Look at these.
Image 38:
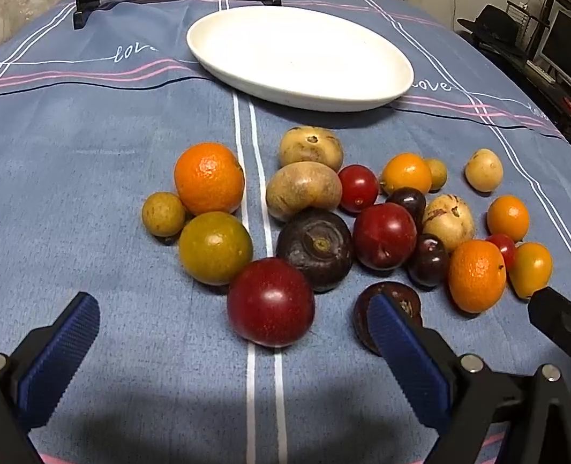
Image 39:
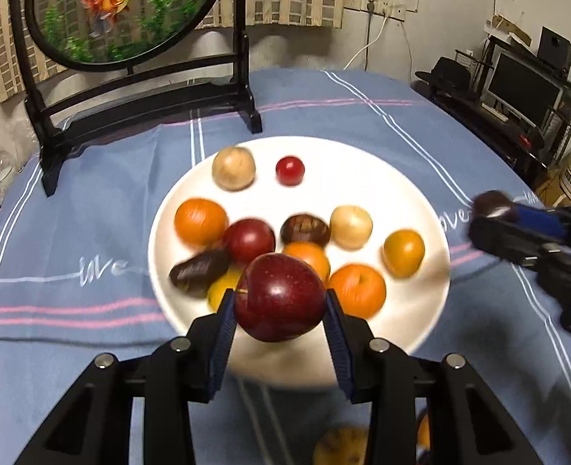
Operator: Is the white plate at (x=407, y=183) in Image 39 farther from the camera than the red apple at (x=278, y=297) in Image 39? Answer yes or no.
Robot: Yes.
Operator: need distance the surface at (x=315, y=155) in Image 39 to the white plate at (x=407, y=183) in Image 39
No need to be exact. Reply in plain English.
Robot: Looks like 106mm.
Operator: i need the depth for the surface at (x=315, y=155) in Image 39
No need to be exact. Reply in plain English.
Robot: About 288mm from the camera.
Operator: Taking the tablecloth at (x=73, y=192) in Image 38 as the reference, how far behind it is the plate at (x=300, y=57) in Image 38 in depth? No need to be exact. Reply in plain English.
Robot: by 157mm
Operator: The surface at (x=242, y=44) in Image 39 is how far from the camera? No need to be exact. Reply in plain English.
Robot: Roughly 311mm.
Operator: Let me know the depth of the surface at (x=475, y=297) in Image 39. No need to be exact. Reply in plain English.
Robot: The camera is 200mm from the surface at (x=475, y=297) in Image 39.
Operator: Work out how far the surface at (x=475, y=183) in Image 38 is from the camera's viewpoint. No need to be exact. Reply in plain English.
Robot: The depth is 255mm.
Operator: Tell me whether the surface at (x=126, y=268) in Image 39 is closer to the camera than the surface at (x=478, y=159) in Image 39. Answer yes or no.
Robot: Yes.
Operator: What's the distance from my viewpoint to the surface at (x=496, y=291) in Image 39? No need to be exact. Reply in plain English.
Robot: Roughly 203mm.
